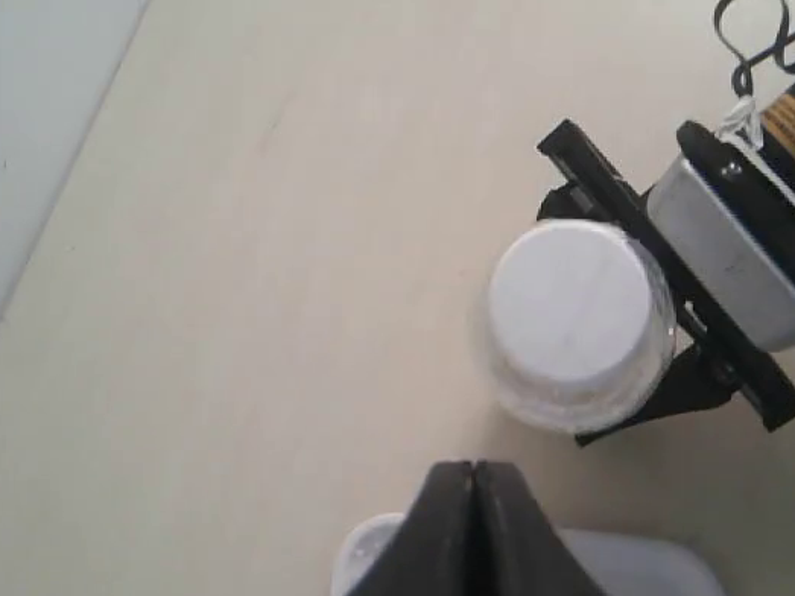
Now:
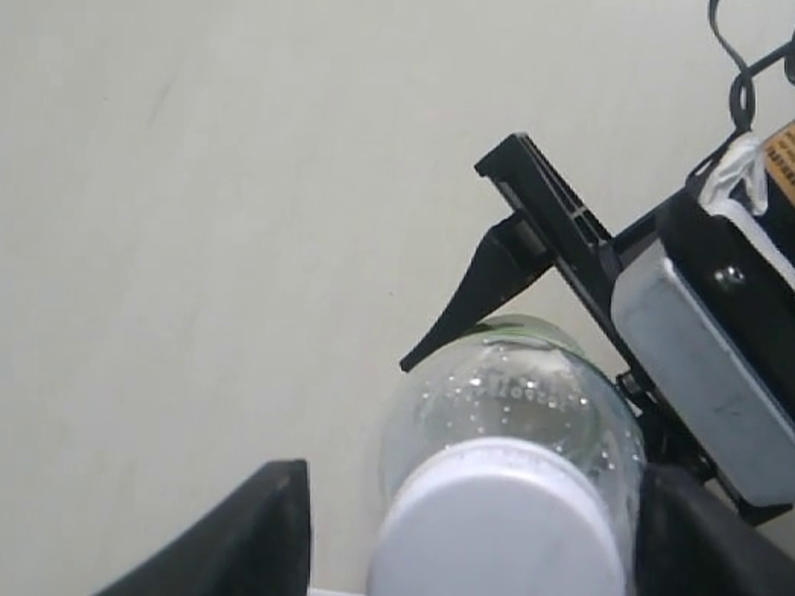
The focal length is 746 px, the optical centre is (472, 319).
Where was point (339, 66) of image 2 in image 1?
[417, 101]
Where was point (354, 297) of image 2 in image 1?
[432, 279]
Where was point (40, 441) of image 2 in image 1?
[173, 403]
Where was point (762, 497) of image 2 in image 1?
[767, 338]
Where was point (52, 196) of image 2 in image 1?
[185, 212]
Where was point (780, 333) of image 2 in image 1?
[772, 212]
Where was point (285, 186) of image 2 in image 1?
[374, 195]
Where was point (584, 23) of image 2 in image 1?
[618, 59]
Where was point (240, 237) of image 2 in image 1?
[338, 237]
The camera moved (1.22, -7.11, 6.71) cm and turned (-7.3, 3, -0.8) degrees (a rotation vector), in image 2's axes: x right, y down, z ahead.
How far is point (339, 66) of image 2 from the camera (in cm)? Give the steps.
Match in image 1: (417, 101)
Lens distortion: small
Corrected for the turn = (417, 101) rotated by (7.3, -3, 0.8) degrees = (378, -9)
Disparity in y = -9 − 66 = -75 px
Pixels from centre = -9 − 319 = -328 px
Depth = (focal length × move down − pixels from centre × move ahead) ÷ disparity = (746 × (-7.11) − (-328) × 6.71) ÷ (-75) = (-5304.06 − (-2200.88)) ÷ (-75) = -3103.18 ÷ (-75) = 41.4 cm
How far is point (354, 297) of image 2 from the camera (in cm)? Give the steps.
Match in image 1: (432, 279)
Lens distortion: small
Corrected for the turn = (432, 279) rotated by (7.3, -3, 0.8) degrees = (393, 181)
Disparity in y = 181 − 297 = -116 px
Pixels from centre = 181 − 319 = -138 px
Depth = (focal length × move down − pixels from centre × move ahead) ÷ disparity = (746 × (-7.11) − (-138) × 6.71) ÷ (-116) = (-5304.06 − (-925.98)) ÷ (-116) = -4378.08 ÷ (-116) = 37.7 cm
